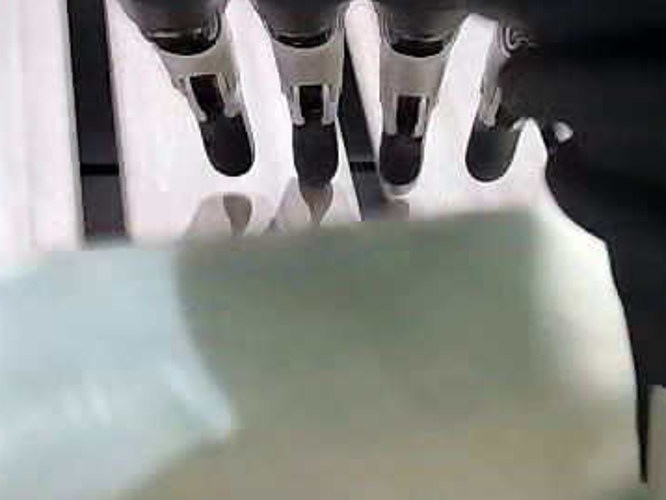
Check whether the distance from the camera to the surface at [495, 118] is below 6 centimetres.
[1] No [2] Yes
1
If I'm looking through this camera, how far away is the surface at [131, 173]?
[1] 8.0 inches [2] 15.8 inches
1
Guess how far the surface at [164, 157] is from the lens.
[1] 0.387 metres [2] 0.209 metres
2
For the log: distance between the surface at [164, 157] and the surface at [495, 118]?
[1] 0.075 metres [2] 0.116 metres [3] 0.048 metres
2
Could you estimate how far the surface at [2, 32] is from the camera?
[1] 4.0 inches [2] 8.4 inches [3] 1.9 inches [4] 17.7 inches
2
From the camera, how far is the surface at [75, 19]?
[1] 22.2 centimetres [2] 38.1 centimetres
1
